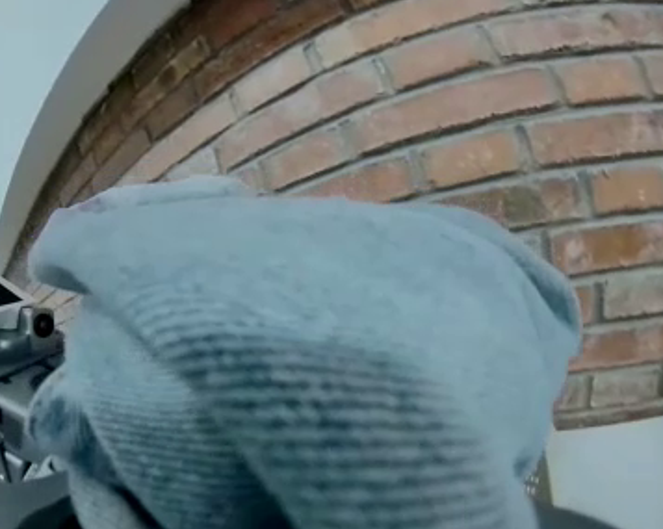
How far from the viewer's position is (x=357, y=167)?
335 mm

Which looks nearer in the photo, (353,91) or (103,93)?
(353,91)

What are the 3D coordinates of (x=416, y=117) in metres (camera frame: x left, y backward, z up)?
(-0.096, -0.305, 0.159)

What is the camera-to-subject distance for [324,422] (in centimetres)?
5.2

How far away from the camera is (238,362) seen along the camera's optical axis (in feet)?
0.18

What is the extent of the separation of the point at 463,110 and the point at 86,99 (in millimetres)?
573

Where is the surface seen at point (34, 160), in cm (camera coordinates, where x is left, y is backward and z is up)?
(60.5, -39.5, 27.0)

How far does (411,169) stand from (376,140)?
0.166 ft

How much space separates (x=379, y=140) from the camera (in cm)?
32.2

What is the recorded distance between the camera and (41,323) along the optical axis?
0.412 ft

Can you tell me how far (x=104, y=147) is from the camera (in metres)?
0.45

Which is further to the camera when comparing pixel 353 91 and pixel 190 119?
pixel 190 119

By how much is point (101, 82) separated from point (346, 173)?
1.444 ft

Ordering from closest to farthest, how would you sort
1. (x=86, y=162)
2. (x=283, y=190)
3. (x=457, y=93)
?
(x=457, y=93)
(x=283, y=190)
(x=86, y=162)

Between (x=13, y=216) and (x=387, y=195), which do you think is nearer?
(x=387, y=195)

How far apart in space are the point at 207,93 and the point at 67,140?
36.6 centimetres

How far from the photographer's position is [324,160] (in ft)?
1.13

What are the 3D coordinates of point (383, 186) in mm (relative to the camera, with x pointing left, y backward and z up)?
(-60, -331, 89)

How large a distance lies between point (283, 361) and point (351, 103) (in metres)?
0.34

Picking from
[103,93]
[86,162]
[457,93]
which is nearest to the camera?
[457,93]

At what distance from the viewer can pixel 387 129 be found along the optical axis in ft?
1.04

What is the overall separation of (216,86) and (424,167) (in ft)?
0.98

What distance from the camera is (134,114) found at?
1.352ft
